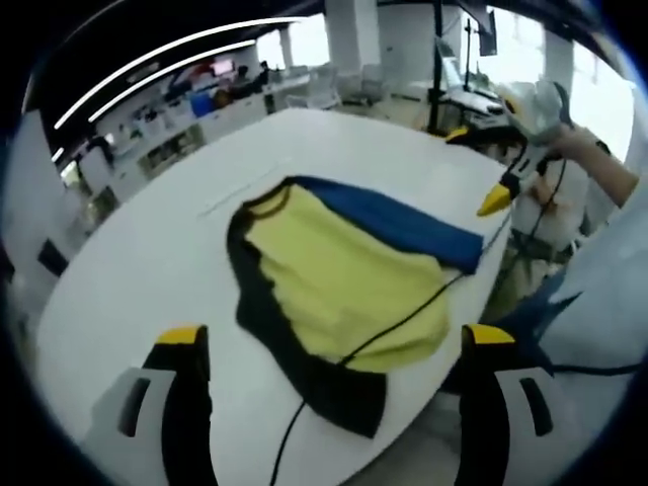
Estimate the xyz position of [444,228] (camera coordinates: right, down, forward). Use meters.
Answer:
(0.201, -0.016, 0.351)

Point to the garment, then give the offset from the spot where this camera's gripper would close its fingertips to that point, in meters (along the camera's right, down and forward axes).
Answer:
[344, 289], offset (0.018, 0.021, 0.168)

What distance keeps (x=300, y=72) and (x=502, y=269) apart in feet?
15.38

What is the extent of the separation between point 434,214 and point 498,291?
3.273 ft

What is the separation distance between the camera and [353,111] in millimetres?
3331

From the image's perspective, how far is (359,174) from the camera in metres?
0.50

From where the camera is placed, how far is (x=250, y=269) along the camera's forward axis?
0.31 metres

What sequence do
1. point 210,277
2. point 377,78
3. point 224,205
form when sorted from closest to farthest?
point 210,277
point 224,205
point 377,78

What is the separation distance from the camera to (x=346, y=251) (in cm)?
33.7

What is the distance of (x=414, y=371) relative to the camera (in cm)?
21.3

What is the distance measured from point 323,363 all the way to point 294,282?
12.0 cm

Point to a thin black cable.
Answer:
[407,318]

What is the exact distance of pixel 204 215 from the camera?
18.20 inches

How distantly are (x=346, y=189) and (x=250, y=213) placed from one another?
0.20 meters

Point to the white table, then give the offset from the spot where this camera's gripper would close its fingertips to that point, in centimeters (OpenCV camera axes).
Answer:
(152, 253), offset (-44.7, -1.0, 26.6)

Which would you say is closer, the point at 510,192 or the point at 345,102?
the point at 510,192

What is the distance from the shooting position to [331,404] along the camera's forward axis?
17.9cm

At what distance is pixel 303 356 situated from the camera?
0.23 meters

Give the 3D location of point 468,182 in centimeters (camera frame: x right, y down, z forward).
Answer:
(34.0, -13.8, 45.3)

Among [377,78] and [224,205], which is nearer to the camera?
[224,205]
